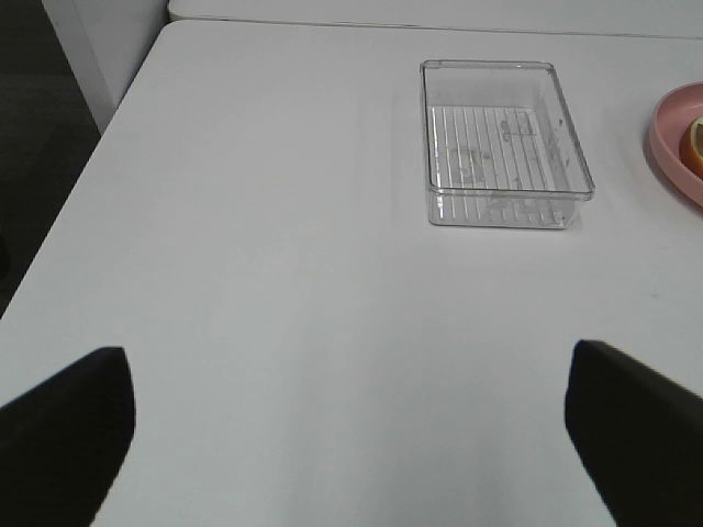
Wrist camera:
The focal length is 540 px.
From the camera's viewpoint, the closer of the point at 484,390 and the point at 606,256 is the point at 484,390.
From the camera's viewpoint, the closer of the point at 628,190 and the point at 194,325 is the point at 194,325.
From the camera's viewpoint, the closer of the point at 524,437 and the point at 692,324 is the point at 524,437.
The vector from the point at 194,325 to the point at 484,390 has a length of twenty-two centimetres.
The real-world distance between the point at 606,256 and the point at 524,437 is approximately eighteen centimetres.
